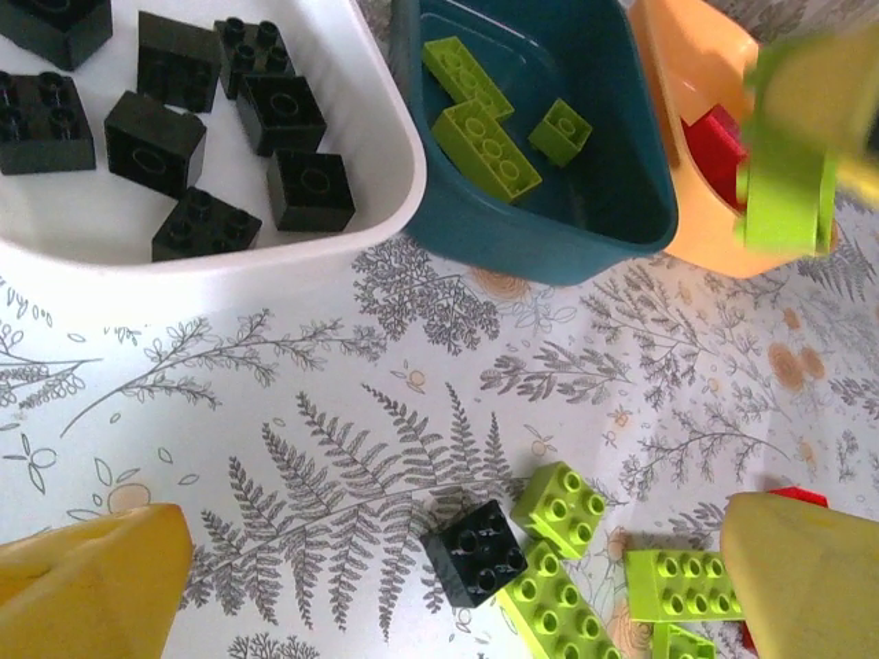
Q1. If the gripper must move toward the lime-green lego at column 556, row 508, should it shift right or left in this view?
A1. right

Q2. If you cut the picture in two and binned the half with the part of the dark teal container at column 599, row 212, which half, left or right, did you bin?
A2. right

